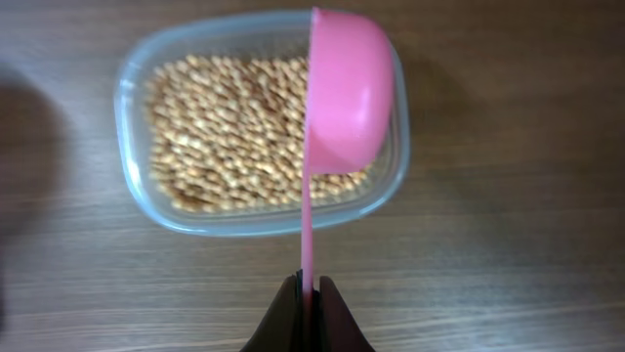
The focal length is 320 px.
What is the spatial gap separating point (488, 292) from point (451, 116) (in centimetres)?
14.5

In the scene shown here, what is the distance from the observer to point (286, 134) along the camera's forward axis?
20.3cm

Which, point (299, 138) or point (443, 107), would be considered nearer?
point (299, 138)

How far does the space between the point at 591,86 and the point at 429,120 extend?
0.133 metres

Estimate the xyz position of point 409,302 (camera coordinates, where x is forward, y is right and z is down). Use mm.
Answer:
(253, 81, 102)

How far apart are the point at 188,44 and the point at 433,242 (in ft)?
0.729

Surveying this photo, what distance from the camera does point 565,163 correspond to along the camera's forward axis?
25.1 cm

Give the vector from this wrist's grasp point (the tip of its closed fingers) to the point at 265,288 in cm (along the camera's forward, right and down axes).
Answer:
(15.6, -3.5, 5.5)

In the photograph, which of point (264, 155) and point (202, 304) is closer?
point (264, 155)

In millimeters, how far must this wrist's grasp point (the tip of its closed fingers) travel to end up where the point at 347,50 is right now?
85

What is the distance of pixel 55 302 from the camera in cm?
24.9

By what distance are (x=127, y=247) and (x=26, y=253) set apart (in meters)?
0.079

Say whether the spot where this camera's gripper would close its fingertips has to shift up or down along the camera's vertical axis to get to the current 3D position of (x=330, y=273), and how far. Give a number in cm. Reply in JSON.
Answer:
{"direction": "down", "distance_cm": 4.3}

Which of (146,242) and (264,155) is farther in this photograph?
(146,242)

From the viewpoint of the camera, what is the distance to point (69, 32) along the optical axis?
241 mm

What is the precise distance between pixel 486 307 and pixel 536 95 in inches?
6.88

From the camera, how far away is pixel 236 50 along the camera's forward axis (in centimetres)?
18.4

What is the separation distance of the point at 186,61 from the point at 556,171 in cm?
28.5

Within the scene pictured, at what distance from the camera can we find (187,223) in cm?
17.7

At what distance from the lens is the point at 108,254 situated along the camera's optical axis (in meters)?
0.248

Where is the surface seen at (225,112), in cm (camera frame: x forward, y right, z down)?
(18.9, -5.0, -3.7)

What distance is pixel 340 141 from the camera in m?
0.123

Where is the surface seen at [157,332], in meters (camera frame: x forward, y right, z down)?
(0.251, -0.121, 0.126)

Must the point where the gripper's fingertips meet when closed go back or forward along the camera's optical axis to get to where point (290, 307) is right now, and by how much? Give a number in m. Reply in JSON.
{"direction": "back", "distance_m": 0.023}

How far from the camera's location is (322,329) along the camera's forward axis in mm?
64
